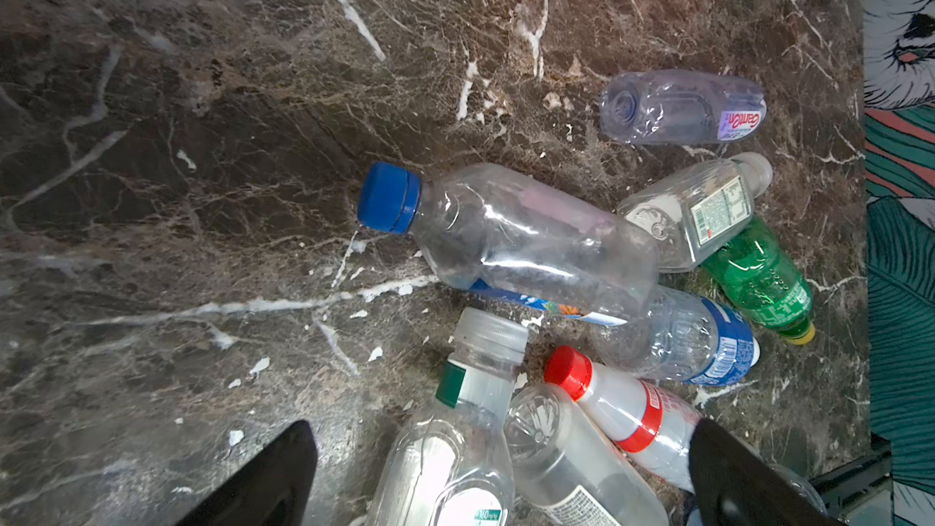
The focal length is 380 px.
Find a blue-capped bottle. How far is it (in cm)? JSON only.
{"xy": [515, 242], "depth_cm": 18.8}
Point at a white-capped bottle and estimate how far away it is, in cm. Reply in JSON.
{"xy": [444, 496], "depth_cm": 17.3}
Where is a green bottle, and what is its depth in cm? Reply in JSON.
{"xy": [764, 284], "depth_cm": 32.9}
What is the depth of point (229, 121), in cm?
18.3
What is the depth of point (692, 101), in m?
0.285
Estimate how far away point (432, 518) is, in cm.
17.0
